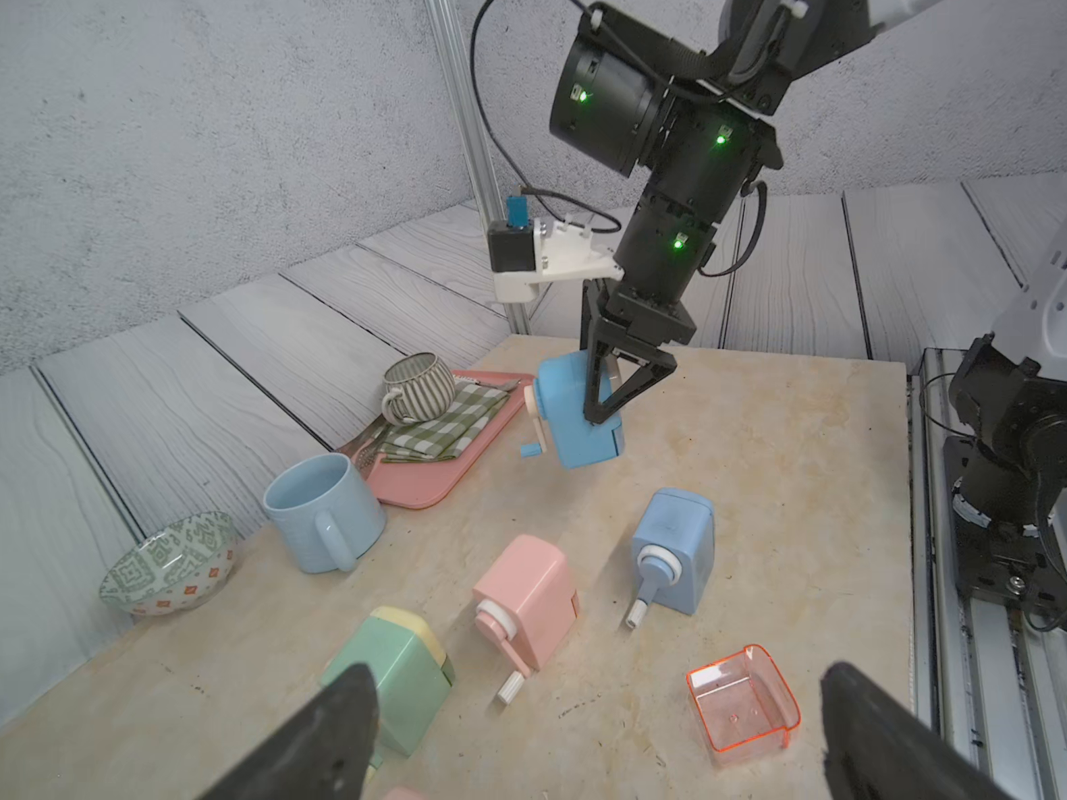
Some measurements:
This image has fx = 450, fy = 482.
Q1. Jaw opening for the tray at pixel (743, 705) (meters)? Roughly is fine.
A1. 0.07 m

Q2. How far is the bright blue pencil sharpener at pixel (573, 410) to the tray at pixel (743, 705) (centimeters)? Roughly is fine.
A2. 23 cm

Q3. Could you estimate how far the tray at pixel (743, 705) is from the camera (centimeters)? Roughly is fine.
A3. 32 cm

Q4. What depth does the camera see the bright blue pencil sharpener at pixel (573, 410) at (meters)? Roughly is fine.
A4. 0.36 m

